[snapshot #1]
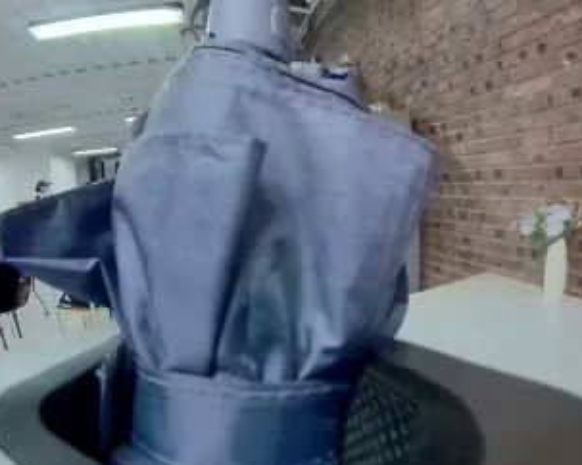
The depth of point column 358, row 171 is 7 cm.
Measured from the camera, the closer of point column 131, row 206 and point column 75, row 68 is point column 131, row 206.
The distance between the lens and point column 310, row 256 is 7 cm.
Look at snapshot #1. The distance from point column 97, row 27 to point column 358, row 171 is 247 cm.
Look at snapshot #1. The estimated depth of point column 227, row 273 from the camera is 6 cm.
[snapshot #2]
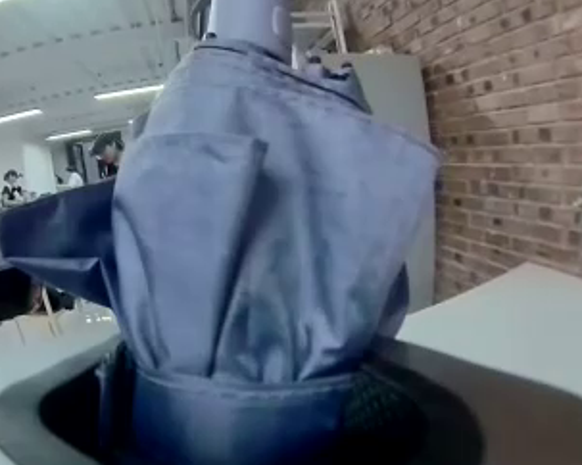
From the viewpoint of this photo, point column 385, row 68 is 96 cm away.
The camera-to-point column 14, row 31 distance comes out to 163 cm.
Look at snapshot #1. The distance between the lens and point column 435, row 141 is 135 cm.
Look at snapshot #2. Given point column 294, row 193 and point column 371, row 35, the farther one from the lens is point column 371, row 35.
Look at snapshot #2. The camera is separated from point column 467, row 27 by 81 cm.
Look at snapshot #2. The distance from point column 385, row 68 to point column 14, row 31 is 345 cm.
